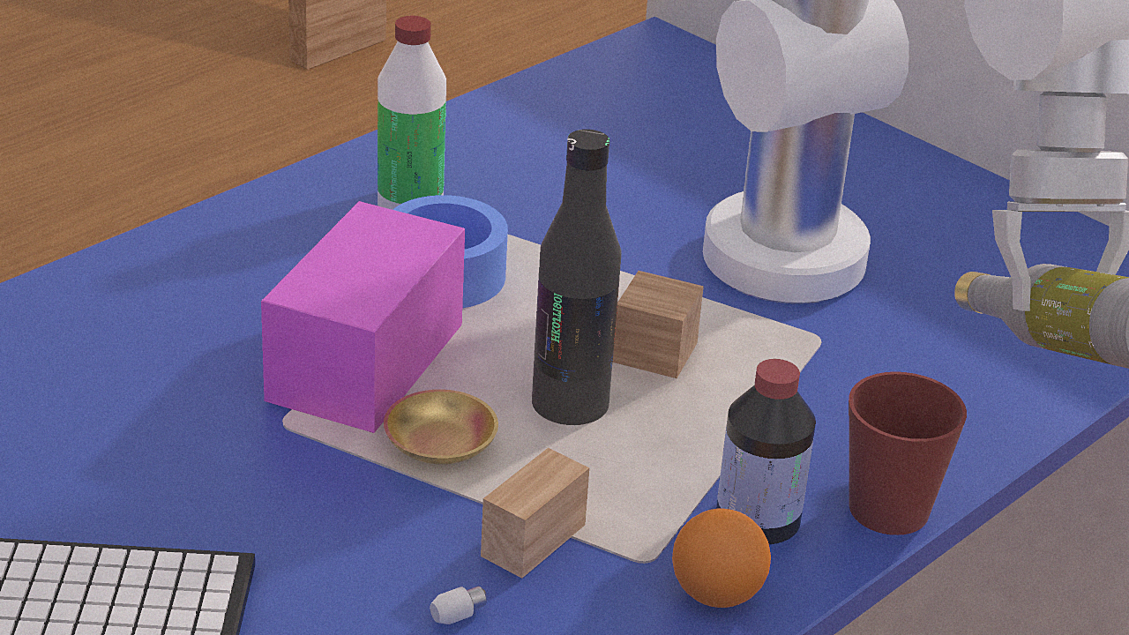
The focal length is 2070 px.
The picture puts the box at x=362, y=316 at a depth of 151 cm.
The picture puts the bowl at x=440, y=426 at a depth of 155 cm.
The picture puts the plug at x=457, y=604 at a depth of 137 cm.
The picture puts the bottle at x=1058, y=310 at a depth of 141 cm.
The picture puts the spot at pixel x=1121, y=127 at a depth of 182 cm.
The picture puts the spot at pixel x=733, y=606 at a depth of 140 cm.
